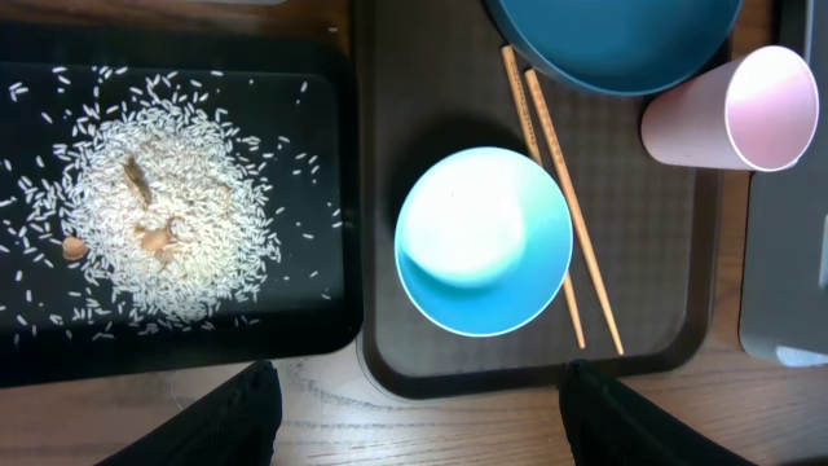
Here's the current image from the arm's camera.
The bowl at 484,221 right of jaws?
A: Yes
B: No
A

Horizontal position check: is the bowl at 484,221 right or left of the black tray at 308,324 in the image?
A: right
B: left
A

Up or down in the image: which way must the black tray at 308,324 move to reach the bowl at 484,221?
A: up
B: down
A

